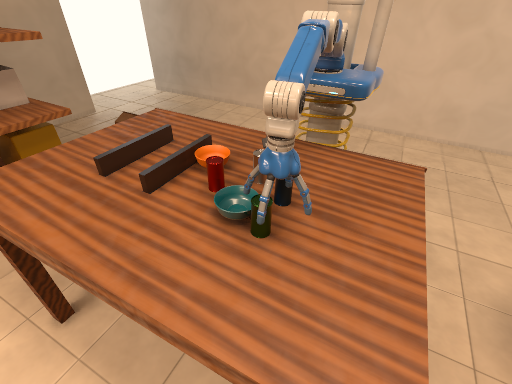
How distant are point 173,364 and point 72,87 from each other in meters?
3.73

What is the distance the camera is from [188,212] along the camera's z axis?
80.6 cm

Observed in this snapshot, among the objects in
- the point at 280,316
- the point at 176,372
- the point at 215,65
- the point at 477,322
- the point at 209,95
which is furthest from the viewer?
the point at 209,95

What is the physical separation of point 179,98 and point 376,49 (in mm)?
3985

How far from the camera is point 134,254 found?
668mm

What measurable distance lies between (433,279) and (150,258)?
1.66 meters

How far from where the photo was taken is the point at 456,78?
9.260ft

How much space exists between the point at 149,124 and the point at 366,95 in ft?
3.43

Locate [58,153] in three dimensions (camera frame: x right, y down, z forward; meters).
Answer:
(-0.822, -0.160, 1.095)

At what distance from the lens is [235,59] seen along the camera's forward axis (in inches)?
151.91

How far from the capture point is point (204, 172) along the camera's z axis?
3.274 ft

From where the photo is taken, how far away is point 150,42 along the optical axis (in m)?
4.39

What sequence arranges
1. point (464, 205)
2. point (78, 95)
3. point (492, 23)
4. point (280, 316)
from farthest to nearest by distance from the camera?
1. point (78, 95)
2. point (492, 23)
3. point (464, 205)
4. point (280, 316)

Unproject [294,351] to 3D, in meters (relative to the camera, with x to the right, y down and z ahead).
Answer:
(0.072, 0.296, 0.489)

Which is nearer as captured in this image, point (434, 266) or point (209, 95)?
point (434, 266)

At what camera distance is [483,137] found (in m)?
2.98

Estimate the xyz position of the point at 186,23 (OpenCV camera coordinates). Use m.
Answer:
(-1.037, -2.514, 3.924)

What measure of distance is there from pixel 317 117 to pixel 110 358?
1457 millimetres

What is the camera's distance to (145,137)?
1077 millimetres

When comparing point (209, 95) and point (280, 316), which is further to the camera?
point (209, 95)

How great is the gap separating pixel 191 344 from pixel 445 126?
3649mm

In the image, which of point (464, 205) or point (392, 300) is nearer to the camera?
point (392, 300)

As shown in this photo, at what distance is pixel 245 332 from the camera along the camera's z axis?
515 mm
